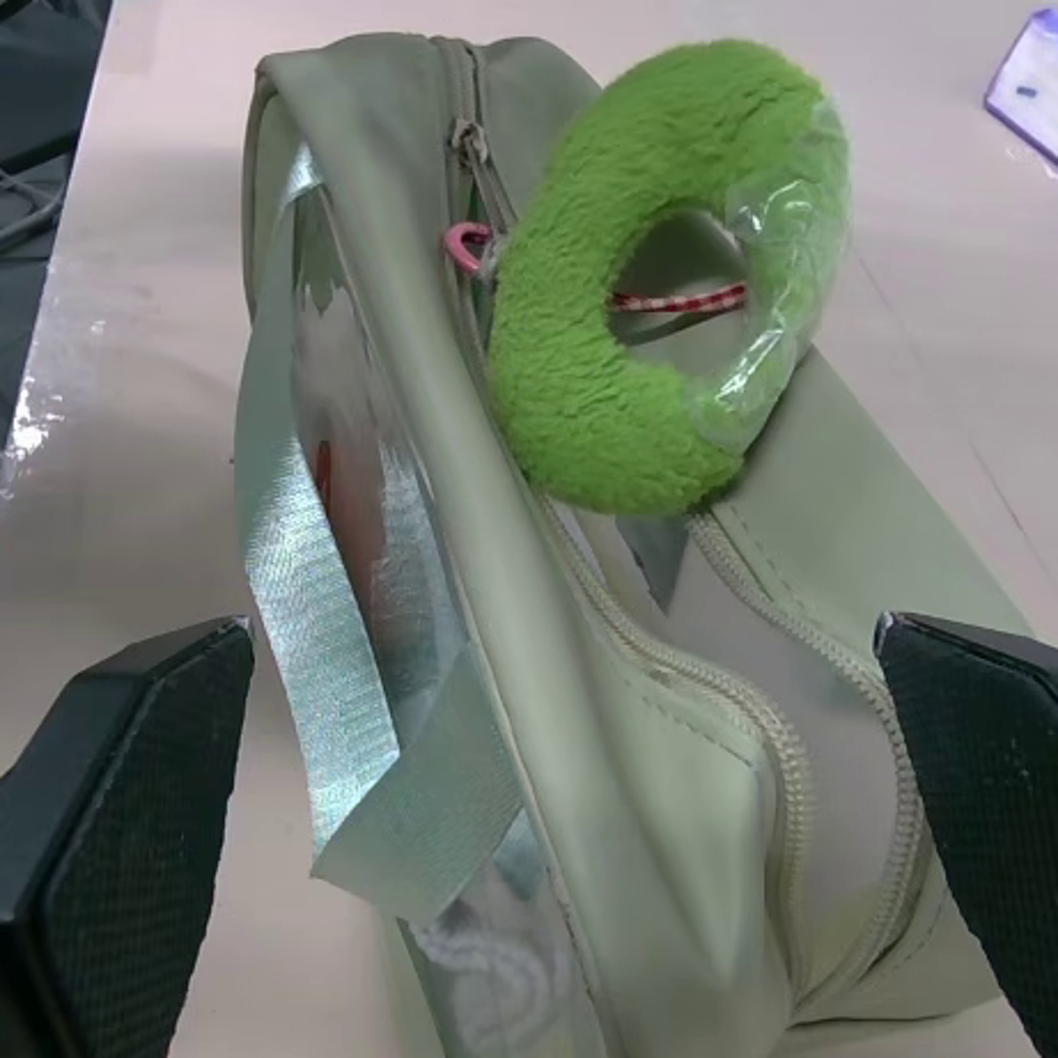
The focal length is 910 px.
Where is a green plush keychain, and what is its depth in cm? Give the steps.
Pixel: (717, 127)
Edges: (555, 496), (777, 53)
Span in pixels = √((777 - 555)² + (496 - 53)²) = 496 px
Physical span ≈ 7.9 cm
Distance from the camera = focal length · physical span / span in pixels = 910 · 7.9 / 496 = 14.5 cm
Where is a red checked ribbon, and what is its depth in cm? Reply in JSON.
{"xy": [462, 235], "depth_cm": 17.5}
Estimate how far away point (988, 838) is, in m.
0.081
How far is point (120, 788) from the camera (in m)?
0.066
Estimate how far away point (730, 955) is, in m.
0.103
